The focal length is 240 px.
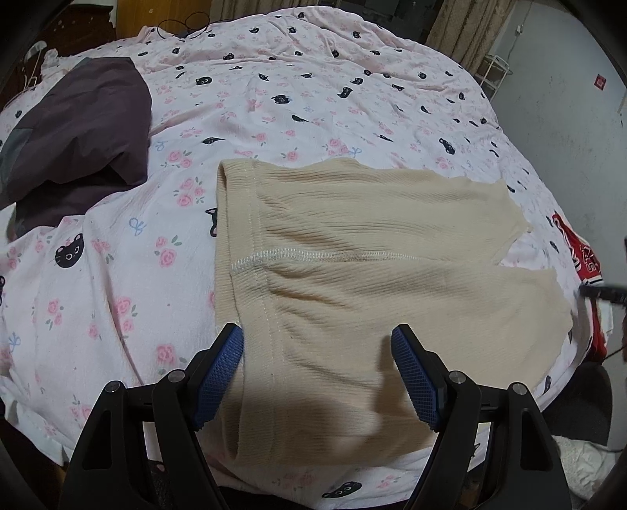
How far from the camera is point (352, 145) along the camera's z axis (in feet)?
0.814

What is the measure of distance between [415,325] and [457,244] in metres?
0.093

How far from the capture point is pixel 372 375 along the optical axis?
11.1 cm

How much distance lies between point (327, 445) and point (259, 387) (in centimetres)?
4.3

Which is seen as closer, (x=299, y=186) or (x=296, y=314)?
(x=296, y=314)

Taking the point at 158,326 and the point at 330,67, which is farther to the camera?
the point at 330,67

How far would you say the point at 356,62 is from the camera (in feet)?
1.769

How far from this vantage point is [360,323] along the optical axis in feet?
0.408

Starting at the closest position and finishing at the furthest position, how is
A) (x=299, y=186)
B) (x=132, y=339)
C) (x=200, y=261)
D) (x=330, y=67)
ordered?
(x=132, y=339) → (x=200, y=261) → (x=299, y=186) → (x=330, y=67)

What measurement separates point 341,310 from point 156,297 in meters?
0.103

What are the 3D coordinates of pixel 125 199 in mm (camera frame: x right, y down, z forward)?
(-143, -50, 136)

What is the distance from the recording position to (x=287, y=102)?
305 mm

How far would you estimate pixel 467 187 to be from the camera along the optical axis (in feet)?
0.795

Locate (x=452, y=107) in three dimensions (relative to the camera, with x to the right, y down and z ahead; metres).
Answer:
(0.425, -0.482, 0.528)

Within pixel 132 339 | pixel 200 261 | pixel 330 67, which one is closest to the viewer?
pixel 132 339

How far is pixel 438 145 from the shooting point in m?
0.319

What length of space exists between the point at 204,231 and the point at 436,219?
0.181 metres

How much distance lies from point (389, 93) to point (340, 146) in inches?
14.11

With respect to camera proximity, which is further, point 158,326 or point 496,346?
point 496,346

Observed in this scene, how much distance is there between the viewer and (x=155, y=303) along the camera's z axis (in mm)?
110

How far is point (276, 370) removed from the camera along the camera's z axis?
105mm

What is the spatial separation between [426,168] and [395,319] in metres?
0.229

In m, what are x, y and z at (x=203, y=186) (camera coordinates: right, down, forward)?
(-0.083, -0.059, 0.159)
